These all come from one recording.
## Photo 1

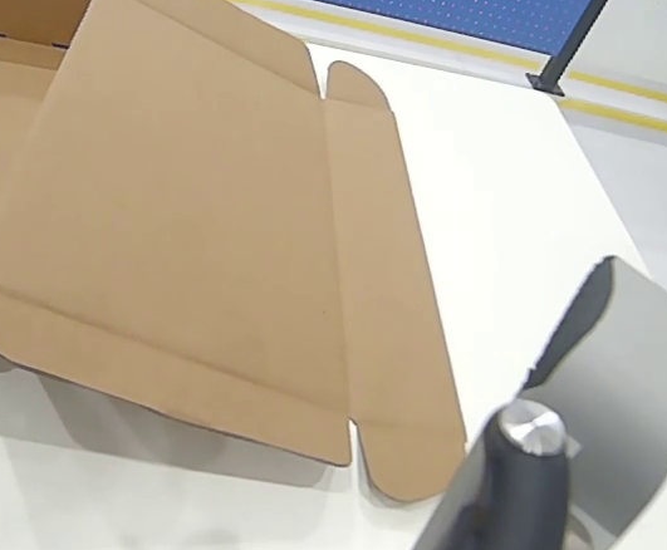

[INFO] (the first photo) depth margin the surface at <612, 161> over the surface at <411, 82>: 174.5 centimeters
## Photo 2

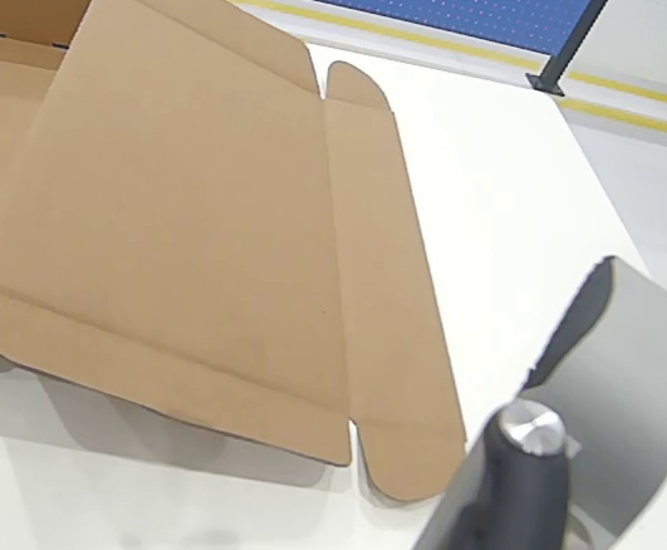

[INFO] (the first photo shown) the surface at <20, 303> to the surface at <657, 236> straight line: 216.6 centimeters
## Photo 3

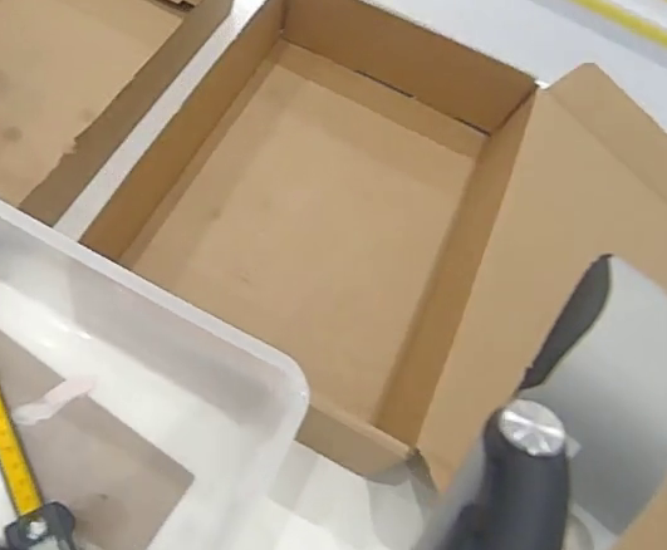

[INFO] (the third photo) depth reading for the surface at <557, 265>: 42.7 centimeters
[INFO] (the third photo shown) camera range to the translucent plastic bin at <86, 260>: 28.3 centimeters
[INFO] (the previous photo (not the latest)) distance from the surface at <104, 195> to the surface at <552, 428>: 27.1 centimeters
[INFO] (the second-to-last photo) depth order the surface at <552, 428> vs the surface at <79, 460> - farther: the surface at <79, 460>
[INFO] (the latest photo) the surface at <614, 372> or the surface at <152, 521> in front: the surface at <614, 372>
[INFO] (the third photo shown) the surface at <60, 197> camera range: 37.3 centimeters
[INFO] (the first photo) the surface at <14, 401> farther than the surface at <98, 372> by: 4.5 centimeters
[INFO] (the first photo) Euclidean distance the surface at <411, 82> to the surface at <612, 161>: 197.9 centimeters
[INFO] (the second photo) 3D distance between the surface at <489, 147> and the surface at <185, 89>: 28.0 centimeters
